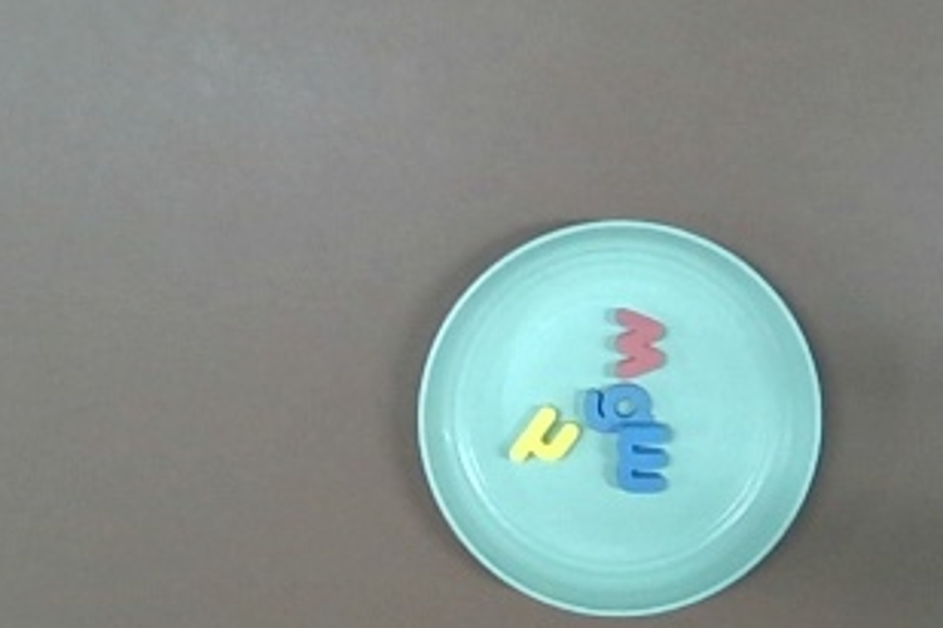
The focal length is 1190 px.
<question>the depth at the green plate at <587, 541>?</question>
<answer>61.5 cm</answer>
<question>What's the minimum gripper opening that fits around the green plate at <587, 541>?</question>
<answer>20.1 cm</answer>
